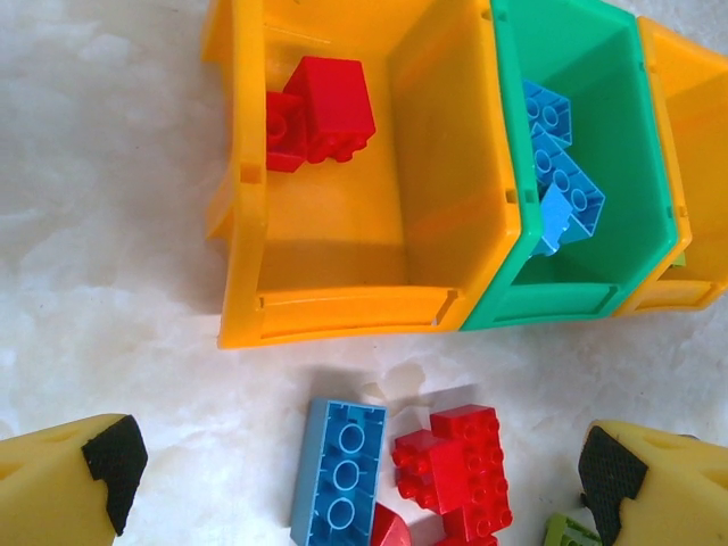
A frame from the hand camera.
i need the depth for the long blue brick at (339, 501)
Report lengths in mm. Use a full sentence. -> The depth of the long blue brick at (339, 501) is 200 millimetres.
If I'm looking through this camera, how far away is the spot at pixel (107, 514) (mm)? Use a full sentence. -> The camera is separated from the spot at pixel (107, 514) by 84 millimetres.
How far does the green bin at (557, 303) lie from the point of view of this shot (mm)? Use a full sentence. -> The camera sees the green bin at (557, 303) at a depth of 250 millimetres.
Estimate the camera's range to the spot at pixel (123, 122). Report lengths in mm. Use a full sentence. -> The camera is separated from the spot at pixel (123, 122) by 201 millimetres.
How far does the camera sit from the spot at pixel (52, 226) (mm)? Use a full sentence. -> In camera coordinates, the spot at pixel (52, 226) has a depth of 183 millimetres.
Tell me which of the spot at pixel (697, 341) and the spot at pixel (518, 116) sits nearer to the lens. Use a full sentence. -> Of the spot at pixel (697, 341) and the spot at pixel (518, 116), the one in front from the camera's view is the spot at pixel (518, 116).
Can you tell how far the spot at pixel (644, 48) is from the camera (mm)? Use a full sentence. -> The range from the camera to the spot at pixel (644, 48) is 262 millimetres.
